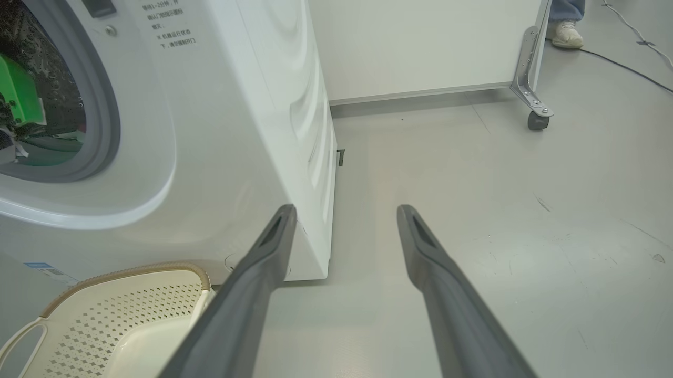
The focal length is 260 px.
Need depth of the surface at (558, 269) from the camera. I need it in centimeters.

44.6cm

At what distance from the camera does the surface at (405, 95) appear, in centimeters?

82.3cm

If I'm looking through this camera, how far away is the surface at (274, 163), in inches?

11.2in

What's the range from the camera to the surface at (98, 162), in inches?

11.9in

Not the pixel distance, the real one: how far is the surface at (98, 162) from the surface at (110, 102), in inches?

3.7in

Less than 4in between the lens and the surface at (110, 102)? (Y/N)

N

